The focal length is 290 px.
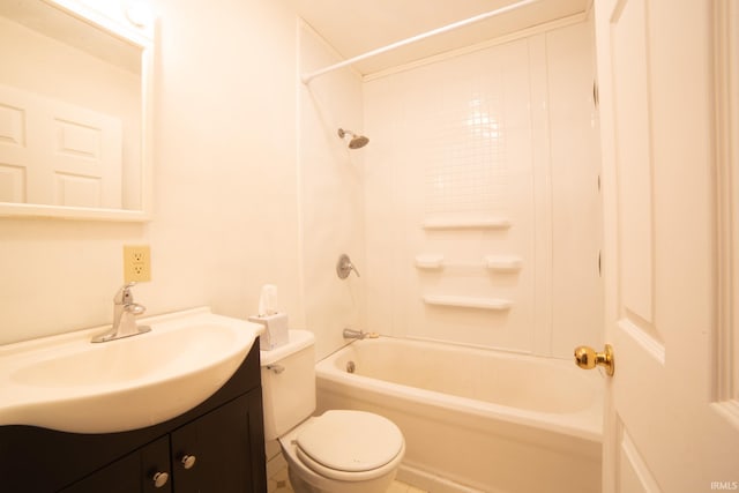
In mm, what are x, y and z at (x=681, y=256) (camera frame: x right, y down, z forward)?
(393, 13, 366)

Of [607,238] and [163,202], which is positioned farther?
[163,202]

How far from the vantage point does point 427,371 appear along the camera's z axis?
6.58ft

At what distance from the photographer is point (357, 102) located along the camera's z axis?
7.36 ft

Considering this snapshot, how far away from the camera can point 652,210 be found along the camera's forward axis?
441 mm

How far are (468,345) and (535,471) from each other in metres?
0.84

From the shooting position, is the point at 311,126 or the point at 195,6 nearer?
the point at 195,6

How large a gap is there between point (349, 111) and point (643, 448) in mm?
2215

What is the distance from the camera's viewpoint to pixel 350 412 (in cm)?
128

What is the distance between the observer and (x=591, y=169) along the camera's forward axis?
166cm

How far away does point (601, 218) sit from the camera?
1.59 m

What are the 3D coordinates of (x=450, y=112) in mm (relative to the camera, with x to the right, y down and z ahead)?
(560, -922, 2002)

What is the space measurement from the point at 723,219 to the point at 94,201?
52.7 inches

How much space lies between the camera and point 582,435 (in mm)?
1066

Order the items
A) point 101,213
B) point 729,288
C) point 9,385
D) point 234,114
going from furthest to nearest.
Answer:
point 234,114 → point 101,213 → point 9,385 → point 729,288

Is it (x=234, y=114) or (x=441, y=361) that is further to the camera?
(x=441, y=361)

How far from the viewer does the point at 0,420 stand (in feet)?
1.47

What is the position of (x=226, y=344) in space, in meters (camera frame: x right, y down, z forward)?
(-0.42, 0.29, 0.86)

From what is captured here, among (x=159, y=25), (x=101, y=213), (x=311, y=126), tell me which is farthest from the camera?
(x=311, y=126)

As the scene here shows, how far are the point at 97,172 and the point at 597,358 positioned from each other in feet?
4.71

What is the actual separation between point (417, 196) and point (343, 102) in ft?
2.82

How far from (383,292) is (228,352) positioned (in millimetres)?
1619

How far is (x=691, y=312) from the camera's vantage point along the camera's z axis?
349mm
